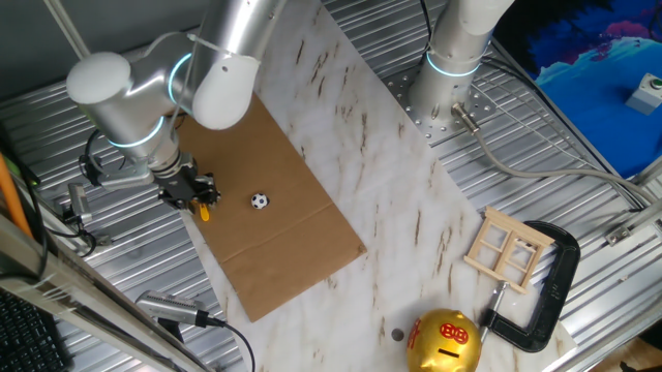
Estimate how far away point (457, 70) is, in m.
1.063
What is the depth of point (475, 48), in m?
1.006
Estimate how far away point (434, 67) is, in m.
1.086
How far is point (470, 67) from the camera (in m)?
1.062
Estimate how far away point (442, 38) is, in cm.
101.5
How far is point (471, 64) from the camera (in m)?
1.053
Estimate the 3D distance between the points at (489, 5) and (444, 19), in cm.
10.9
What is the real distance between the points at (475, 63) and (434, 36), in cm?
11.1
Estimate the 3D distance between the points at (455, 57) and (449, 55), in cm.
1.4
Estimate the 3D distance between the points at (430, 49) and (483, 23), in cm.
15.2
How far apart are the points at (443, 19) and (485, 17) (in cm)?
9.6
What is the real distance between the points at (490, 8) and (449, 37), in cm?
10.8
